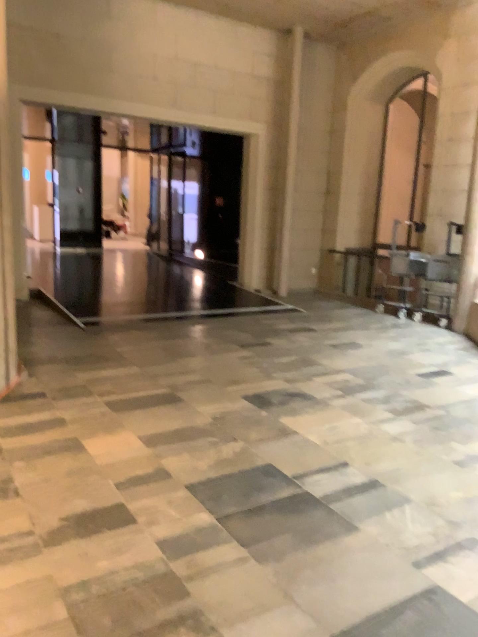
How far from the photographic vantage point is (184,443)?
3463 millimetres

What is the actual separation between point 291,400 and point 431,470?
1356 mm

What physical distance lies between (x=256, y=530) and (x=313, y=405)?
1.82 metres

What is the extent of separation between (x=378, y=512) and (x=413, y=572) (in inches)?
18.2

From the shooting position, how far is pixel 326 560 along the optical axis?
7.70 ft

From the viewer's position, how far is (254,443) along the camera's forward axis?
11.5 ft

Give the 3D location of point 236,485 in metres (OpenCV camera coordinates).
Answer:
(-0.02, 0.94, 2.95)

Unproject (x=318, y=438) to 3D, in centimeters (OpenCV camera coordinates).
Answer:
(54, 84, 364)

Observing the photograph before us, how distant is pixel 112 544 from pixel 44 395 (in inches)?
81.8

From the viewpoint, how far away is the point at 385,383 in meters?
4.90

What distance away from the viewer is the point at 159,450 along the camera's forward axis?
3340 mm

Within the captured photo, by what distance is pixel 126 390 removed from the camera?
437 cm

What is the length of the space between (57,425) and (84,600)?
177 centimetres

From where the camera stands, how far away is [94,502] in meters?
2.72

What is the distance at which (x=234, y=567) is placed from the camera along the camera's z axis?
2.27 meters

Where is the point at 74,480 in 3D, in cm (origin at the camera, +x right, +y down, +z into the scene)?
(-92, 91, 294)

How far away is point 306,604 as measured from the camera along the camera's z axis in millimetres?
2070
